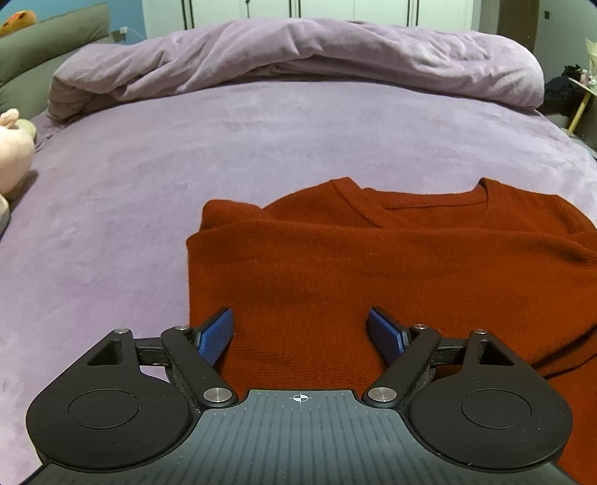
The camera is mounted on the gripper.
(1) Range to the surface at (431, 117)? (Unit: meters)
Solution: 0.411 m.
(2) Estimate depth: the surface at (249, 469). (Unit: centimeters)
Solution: That's 3.9 cm.
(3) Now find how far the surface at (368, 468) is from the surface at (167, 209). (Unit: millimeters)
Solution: It comes to 276 mm.
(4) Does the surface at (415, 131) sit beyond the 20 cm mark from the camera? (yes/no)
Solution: yes
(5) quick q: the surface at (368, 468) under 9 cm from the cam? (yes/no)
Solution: yes
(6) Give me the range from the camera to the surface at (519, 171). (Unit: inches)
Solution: It's roughly 11.6 in from the lens.
